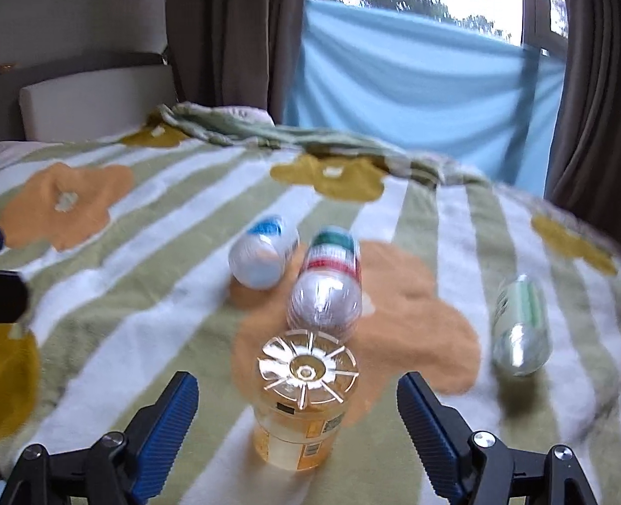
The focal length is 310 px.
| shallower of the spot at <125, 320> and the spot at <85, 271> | the spot at <125, 320> |
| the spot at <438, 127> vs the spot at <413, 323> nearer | the spot at <413, 323> |
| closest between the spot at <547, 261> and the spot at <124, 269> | the spot at <124, 269> |
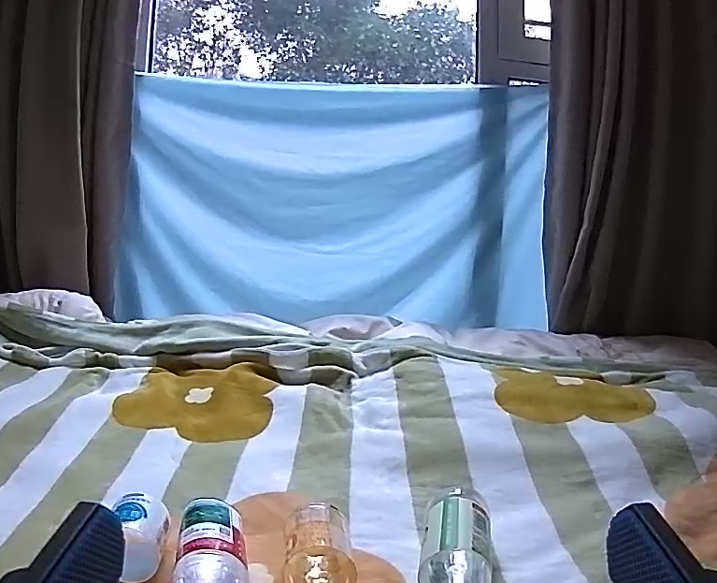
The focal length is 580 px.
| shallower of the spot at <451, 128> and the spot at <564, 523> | the spot at <564, 523> |
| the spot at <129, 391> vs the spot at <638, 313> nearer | the spot at <129, 391> |
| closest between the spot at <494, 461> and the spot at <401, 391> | the spot at <494, 461> |
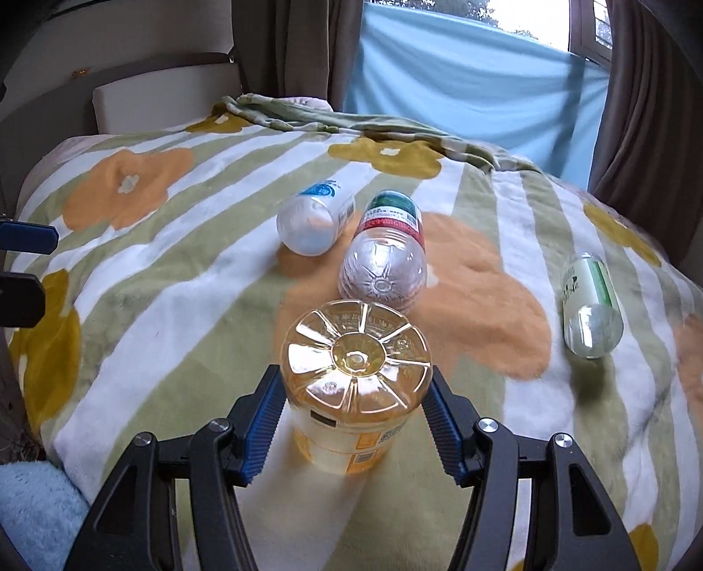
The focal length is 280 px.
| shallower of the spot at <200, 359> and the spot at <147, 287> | the spot at <200, 359> |
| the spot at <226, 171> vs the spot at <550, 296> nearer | the spot at <550, 296> |
